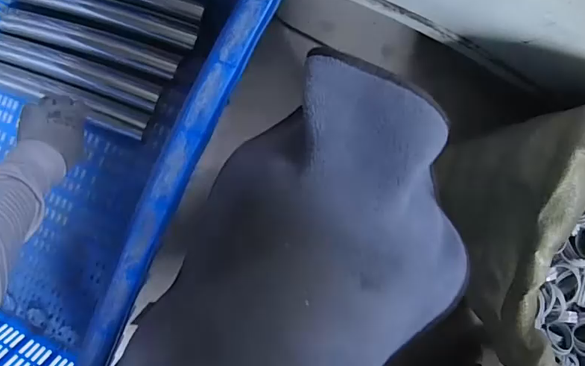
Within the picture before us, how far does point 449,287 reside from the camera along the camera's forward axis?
27.8 cm

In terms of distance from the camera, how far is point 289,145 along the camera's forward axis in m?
0.27

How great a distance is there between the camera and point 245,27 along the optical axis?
1.210ft

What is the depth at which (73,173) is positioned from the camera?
2.479 ft

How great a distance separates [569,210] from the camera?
1.427 ft

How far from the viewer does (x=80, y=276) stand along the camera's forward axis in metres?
0.73
